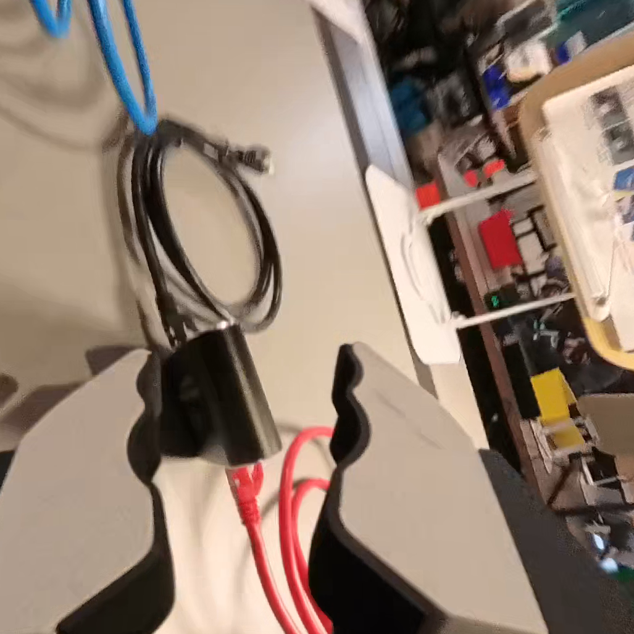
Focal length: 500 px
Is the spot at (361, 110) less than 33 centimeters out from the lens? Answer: nope
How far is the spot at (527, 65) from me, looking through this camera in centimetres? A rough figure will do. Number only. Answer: 451
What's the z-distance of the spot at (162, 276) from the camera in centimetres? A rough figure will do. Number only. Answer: 23
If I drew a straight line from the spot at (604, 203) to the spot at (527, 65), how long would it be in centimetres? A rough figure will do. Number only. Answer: 452
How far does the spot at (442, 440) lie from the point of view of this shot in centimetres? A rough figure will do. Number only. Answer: 10
